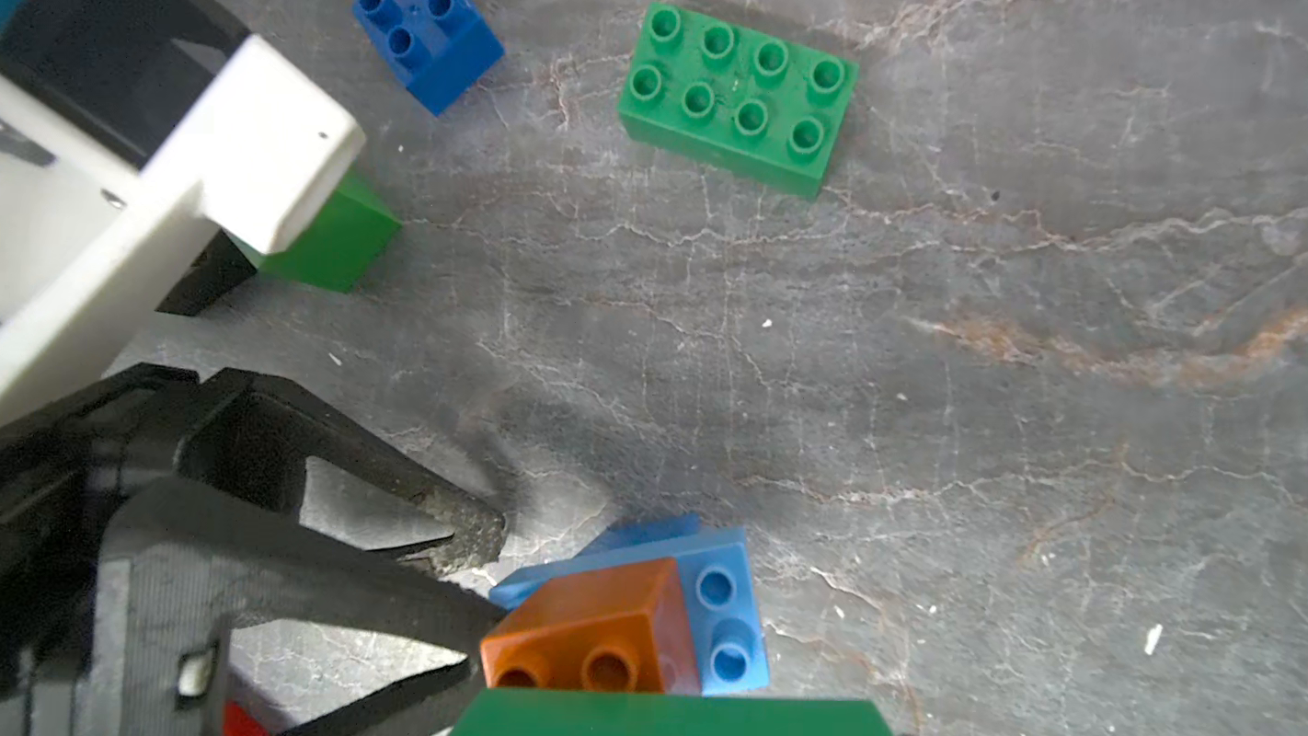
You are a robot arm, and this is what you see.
(1) Compute the depth of the green brick at (713, 70) in camera coordinates. Use m. A rough figure will do.
Solution: 0.18 metres, roughly.
(2) How far does the green brick at (713, 70) extend at its longest (m)? A rough figure will do.
Solution: 0.06 metres.
(3) I'm wondering how far the green brick at (713, 70) is from the green square at (350, 231). Use m. A rough figure will do.
Solution: Best guess: 0.12 metres.
